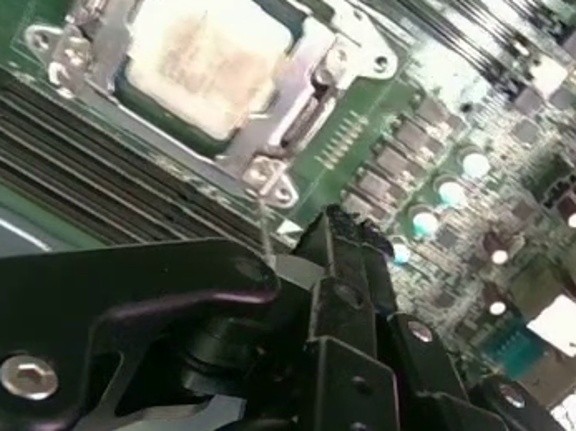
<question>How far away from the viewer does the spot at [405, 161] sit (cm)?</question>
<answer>22.3 centimetres</answer>
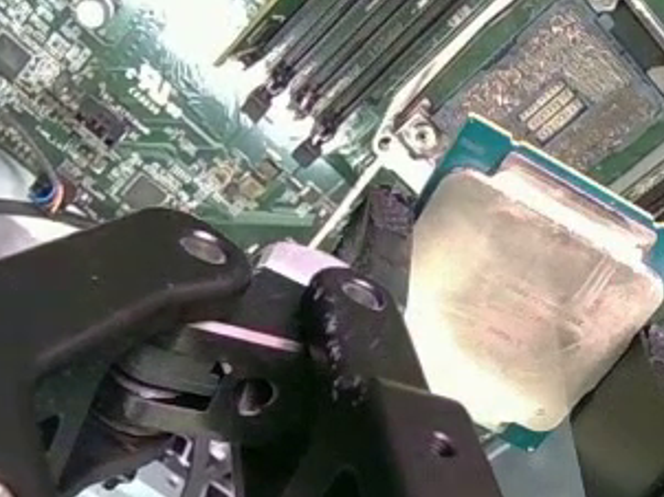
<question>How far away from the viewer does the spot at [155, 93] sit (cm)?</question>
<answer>29.8 centimetres</answer>
